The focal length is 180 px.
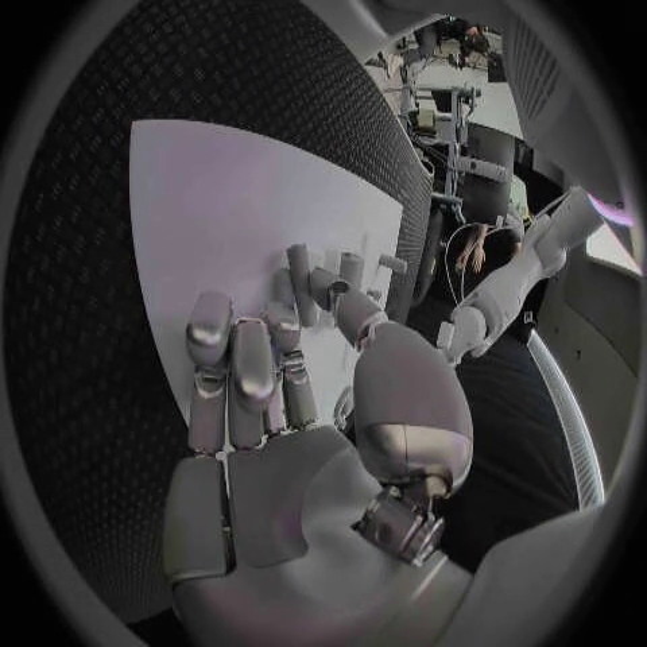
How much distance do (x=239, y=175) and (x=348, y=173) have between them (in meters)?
0.121

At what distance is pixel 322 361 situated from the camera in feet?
0.770

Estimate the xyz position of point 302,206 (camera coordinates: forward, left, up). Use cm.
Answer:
(13.5, 1.3, 7.5)

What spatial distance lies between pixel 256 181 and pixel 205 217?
0.039m

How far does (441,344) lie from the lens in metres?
0.353

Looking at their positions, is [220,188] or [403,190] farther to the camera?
[403,190]

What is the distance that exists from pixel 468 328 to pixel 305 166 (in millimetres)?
417

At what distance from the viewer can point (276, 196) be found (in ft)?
0.375

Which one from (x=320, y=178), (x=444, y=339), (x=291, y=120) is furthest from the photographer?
(x=444, y=339)

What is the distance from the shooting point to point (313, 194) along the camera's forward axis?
0.139 metres

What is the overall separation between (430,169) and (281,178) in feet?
1.872

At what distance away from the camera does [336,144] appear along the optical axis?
0.141m

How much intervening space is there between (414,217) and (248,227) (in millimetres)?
464

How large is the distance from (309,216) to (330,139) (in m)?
0.067

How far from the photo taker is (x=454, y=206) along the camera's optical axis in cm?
87.9

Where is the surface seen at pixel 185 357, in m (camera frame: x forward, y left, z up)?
(0.095, 0.084, -0.018)

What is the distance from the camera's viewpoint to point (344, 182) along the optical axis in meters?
0.163

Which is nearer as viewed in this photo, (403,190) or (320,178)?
(320,178)

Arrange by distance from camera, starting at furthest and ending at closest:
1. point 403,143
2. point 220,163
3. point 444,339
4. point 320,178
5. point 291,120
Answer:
1. point 444,339
2. point 403,143
3. point 320,178
4. point 291,120
5. point 220,163

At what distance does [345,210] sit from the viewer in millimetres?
177

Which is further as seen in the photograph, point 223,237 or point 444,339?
point 444,339

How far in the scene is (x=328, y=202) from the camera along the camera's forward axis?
0.155 metres

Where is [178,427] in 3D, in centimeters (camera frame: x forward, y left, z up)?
(10.4, 10.6, -6.4)
